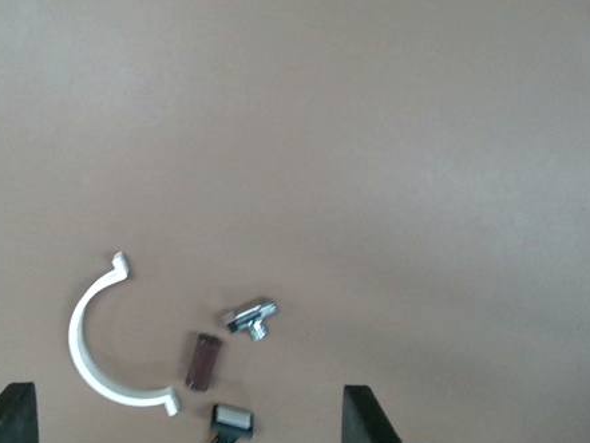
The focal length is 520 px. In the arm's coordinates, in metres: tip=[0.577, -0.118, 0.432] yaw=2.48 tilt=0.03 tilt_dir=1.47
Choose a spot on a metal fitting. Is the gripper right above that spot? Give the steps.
Metal fitting: at (249, 316)
Spot straight below the gripper: (208, 230)
Error right in the picture: about 0.045 m
Error up in the picture: about -0.098 m
Picture right, in the arm's axes = (cos(yaw), sin(yaw)) = (cos(2.48), sin(2.48)) = (-0.789, 0.614)
Picture up, in the arm's axes = (-sin(yaw), cos(yaw)) = (-0.614, -0.789)
Move = error right * picture right + error up * picture up = 0.045 * (-0.789, 0.614) + (-0.098) * (-0.614, -0.789) = (0.025, 0.105) m
Target = tip + move = (0.577, -0.118) + (0.025, 0.105) = (0.602, -0.013) m
Length of the move = sqrt(0.025^2 + 0.105^2) = 0.108 m
Lined up (within 0.02 m)? 0.108 >= 0.02, so no
